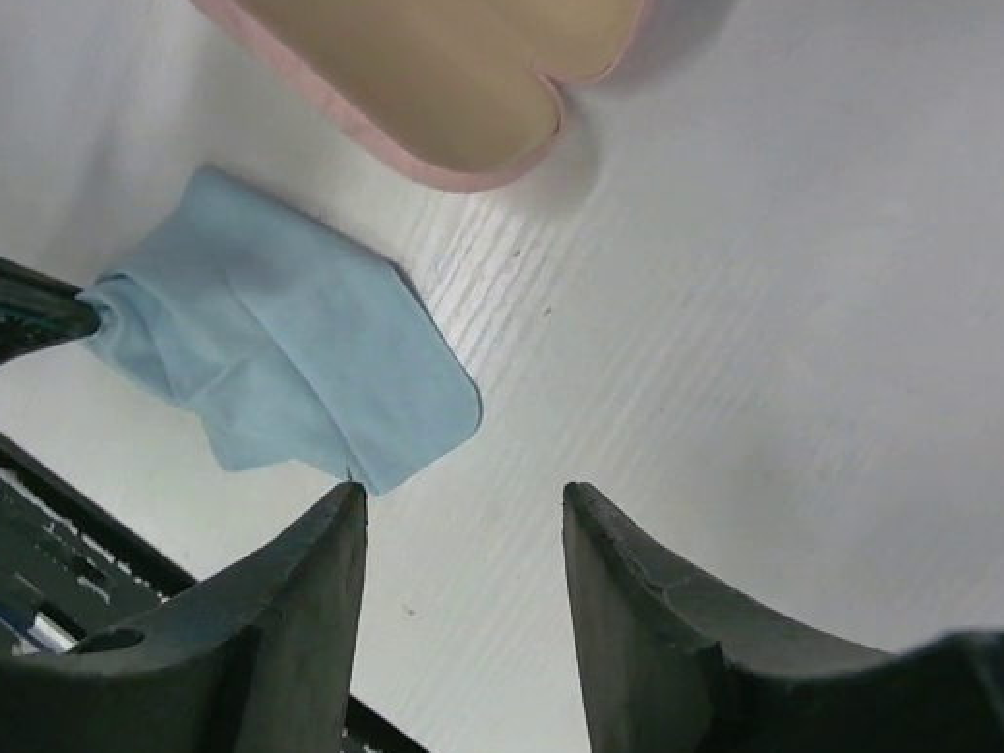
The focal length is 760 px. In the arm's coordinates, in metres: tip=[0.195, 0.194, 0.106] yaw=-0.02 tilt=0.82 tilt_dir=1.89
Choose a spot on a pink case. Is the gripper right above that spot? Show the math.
Pink case: at (432, 49)
Going straight down, the gripper lands at: (567, 427)
Offset right in the image ~ -0.043 m
Offset up in the image ~ 0.116 m
Image right, in the arm's axes = (cos(yaw), sin(yaw)) = (cos(-0.02), sin(-0.02)) = (1.000, -0.020)
Image up, in the arm's axes = (-sin(yaw), cos(yaw)) = (0.020, 1.000)
Move = offset right * image right + offset up * image up = -0.043 * (1.000, -0.020) + 0.116 * (0.020, 1.000) = (-0.041, 0.117) m
New position = tip + move = (0.195, 0.194) + (-0.041, 0.117) = (0.154, 0.311) m
Length of the move = sqrt((-0.041)**2 + 0.117**2) = 0.124 m
Lined up (within 0.02 m)? 0.124 >= 0.02, so no
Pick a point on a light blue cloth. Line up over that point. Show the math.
Light blue cloth: at (252, 316)
Going straight down, the gripper lands at: (567, 427)
Offset right in the image ~ -0.116 m
Offset up in the image ~ 0.034 m
Image right, in the arm's axes = (cos(yaw), sin(yaw)) = (cos(-0.02), sin(-0.02)) = (1.000, -0.020)
Image up, in the arm's axes = (-sin(yaw), cos(yaw)) = (0.020, 1.000)
Move = offset right * image right + offset up * image up = -0.116 * (1.000, -0.020) + 0.034 * (0.020, 1.000) = (-0.115, 0.036) m
New position = tip + move = (0.195, 0.194) + (-0.115, 0.036) = (0.080, 0.230) m
Length of the move = sqrt((-0.115)**2 + 0.036**2) = 0.121 m
Lined up before the move (within 0.02 m)? 0.121 >= 0.02, so no
